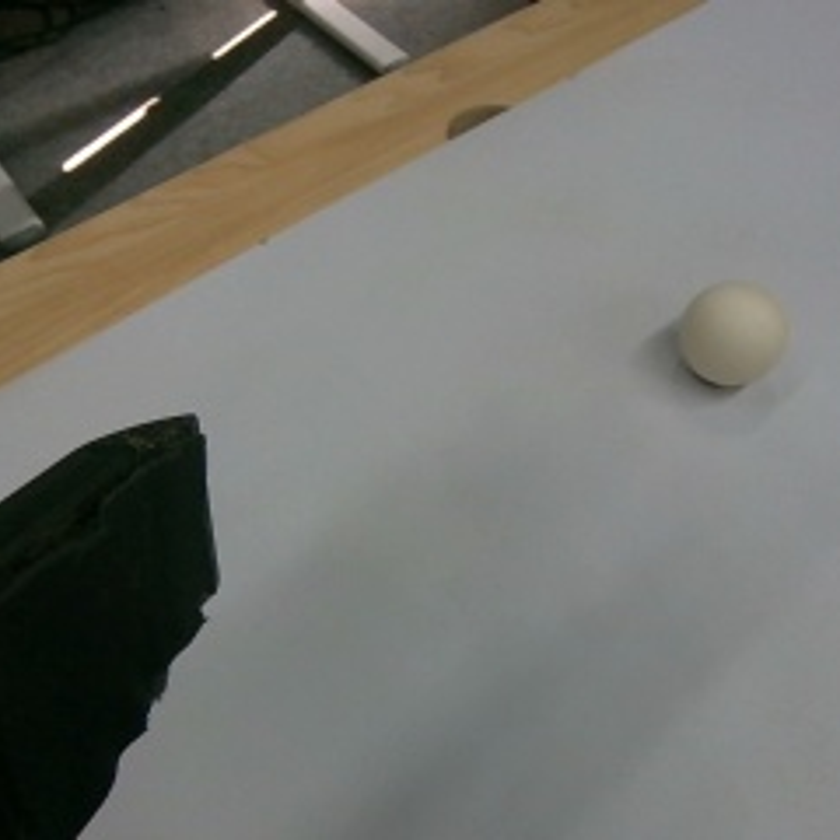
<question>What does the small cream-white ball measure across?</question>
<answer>3.8 cm.</answer>
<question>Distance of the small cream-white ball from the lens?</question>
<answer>27.7 cm.</answer>
